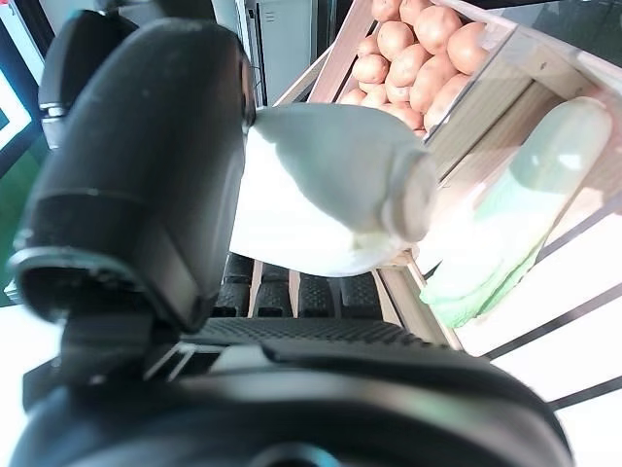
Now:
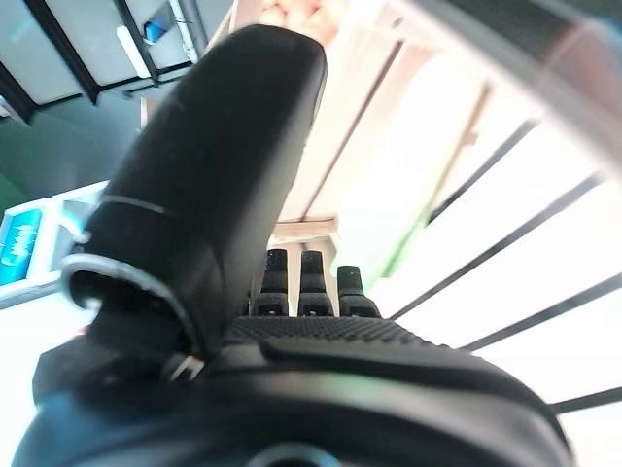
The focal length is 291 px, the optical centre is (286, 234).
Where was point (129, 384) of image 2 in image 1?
on the gripper
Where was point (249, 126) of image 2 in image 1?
moved
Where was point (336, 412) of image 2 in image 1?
on the gripper
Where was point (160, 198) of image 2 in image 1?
on the gripper
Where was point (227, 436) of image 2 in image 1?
on the gripper
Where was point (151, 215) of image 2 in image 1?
on the gripper
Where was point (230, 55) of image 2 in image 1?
on the gripper
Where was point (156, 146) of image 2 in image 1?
on the gripper
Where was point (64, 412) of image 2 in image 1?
on the gripper
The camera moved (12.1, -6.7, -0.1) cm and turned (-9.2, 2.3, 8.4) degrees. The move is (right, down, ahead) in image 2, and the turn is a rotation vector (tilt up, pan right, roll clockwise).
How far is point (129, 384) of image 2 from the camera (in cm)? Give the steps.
In image 1: it moves with the camera, so can't triangulate
Depth by eye ≈ 4.9 cm
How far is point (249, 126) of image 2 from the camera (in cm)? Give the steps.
In image 1: it moved, so can't triangulate
Depth by eye ≈ 6.4 cm
